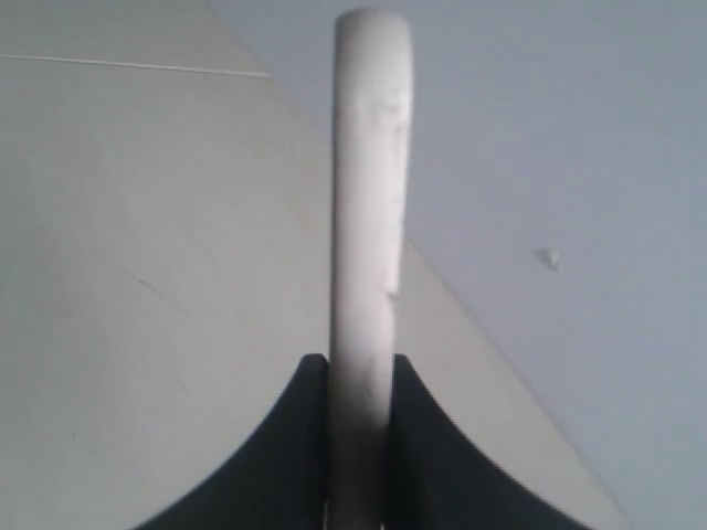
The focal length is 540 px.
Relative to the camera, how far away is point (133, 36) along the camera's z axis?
802mm

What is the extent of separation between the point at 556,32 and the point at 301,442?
1.844 ft

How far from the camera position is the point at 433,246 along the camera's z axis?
70.2 cm

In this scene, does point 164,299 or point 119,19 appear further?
point 119,19

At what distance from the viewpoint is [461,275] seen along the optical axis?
0.674 meters

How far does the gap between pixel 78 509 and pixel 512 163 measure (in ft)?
1.659

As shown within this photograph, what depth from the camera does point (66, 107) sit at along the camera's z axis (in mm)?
625

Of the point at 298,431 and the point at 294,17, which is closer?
the point at 298,431

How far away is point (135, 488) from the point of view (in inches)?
14.81

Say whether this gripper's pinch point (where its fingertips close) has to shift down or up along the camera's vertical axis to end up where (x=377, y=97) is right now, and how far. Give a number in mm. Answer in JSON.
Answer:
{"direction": "up", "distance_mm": 52}

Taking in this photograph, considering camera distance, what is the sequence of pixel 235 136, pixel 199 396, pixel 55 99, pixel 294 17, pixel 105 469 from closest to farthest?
pixel 105 469
pixel 199 396
pixel 55 99
pixel 235 136
pixel 294 17

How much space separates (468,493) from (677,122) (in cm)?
50.3

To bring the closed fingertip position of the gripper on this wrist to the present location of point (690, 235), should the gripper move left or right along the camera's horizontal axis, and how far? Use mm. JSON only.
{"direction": "right", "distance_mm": 298}

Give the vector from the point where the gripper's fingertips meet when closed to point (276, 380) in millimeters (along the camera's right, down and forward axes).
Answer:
(-67, 91, 370)

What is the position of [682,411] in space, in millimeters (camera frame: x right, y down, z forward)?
(305, 155, 508)

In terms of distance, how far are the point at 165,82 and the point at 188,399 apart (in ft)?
1.595

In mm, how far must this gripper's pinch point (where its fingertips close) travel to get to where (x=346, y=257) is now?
48

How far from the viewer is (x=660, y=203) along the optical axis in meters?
0.497

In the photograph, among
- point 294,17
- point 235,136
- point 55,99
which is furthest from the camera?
point 294,17

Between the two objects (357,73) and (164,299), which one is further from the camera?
(164,299)

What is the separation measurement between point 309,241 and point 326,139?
0.827 feet

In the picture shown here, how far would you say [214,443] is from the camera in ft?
1.390

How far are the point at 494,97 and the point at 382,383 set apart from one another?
575 mm

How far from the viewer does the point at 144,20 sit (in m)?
0.853

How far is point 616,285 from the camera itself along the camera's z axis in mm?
539

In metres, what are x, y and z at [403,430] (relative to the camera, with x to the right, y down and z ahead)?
(0.008, 0.030, 0.087)

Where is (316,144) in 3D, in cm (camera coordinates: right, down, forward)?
(-5.3, -15.0, 81.8)
